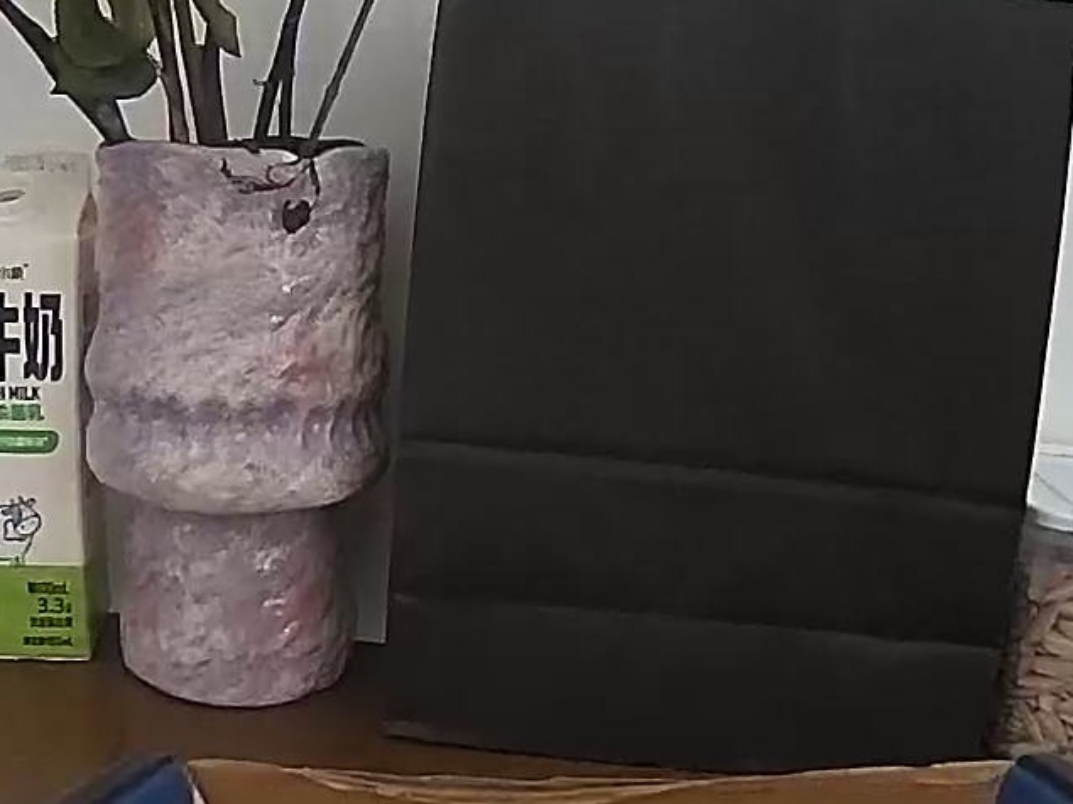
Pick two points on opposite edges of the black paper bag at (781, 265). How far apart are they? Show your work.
Actual span ≈ 25.0 cm
Edge pixels: (416, 227), (1051, 294)
Span in the image = sqrt((1051 - 416)^2 + (294 - 227)^2) = 639 px
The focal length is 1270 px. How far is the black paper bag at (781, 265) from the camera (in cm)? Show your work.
Distance = focal length * actual span / span in the image = 1270 * 25.0 / 639 = 49.7 cm
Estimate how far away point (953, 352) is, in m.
0.479
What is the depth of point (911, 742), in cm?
51.7
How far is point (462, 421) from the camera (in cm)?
50.0
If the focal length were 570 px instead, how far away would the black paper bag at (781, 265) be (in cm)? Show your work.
Distance = focal length * actual span / span in the image = 570 * 25.0 / 639 = 22.3 cm
